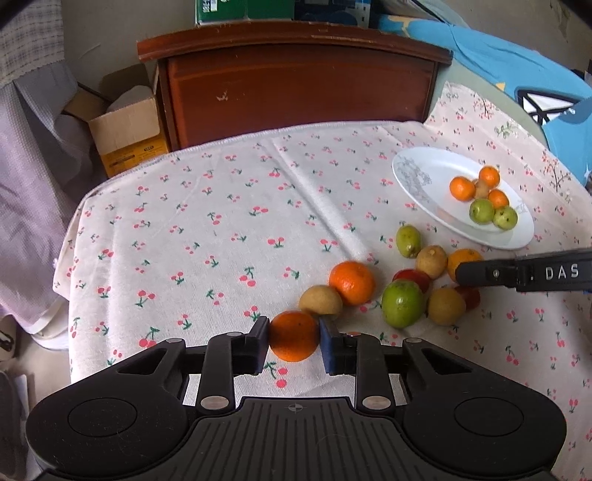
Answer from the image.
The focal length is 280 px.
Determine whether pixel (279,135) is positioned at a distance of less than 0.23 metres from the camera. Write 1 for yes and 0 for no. 0
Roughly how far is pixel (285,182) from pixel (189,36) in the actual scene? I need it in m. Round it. Around 0.21 metres.
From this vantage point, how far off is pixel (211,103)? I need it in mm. Around 296 millimetres.
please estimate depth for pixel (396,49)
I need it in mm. Around 304 millimetres.
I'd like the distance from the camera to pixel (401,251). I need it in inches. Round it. Around 9 inches.
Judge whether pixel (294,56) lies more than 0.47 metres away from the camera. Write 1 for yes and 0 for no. 0
